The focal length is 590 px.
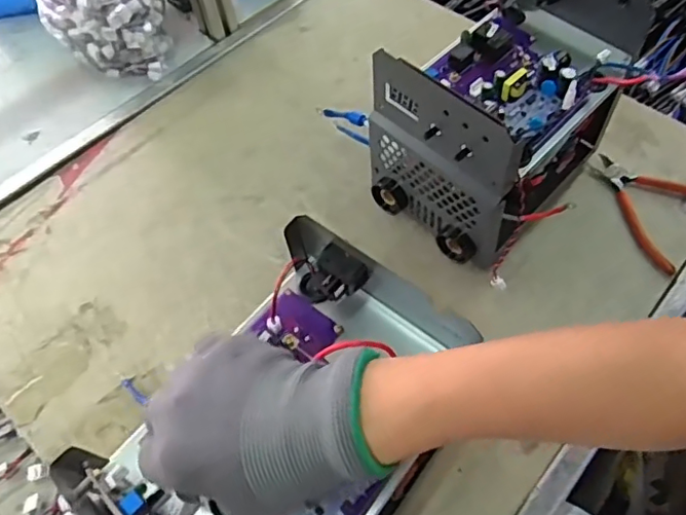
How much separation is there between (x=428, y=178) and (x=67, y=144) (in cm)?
44.6

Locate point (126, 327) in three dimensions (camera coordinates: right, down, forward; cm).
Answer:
(-20.7, 6.6, 59.0)

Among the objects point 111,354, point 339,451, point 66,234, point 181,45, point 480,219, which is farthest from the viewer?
point 181,45

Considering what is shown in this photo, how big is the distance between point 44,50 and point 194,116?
25.4cm

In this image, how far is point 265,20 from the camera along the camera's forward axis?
801 mm

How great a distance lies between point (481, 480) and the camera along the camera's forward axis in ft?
1.603

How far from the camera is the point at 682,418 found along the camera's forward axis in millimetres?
285

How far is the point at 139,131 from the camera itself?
719 mm

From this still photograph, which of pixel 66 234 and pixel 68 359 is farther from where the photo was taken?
pixel 66 234

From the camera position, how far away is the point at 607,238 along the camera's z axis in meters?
0.581

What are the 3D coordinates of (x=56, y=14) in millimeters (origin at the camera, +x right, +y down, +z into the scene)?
(-330, -281, 696)

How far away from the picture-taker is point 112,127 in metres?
0.726

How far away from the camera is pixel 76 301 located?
61.1 centimetres

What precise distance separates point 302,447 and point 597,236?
16.55 inches

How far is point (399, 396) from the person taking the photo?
28.8 centimetres

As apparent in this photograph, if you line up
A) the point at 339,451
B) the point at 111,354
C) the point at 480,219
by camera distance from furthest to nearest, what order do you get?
the point at 111,354, the point at 480,219, the point at 339,451

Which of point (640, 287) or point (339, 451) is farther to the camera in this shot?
point (640, 287)

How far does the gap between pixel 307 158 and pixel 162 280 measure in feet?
0.672

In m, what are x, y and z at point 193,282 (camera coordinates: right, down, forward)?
(-0.147, 0.024, 0.602)

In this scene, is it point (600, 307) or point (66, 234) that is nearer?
point (600, 307)

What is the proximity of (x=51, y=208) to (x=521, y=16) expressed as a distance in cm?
53.8

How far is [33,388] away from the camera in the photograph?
56.5 cm

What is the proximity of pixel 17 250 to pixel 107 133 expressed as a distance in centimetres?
17.0
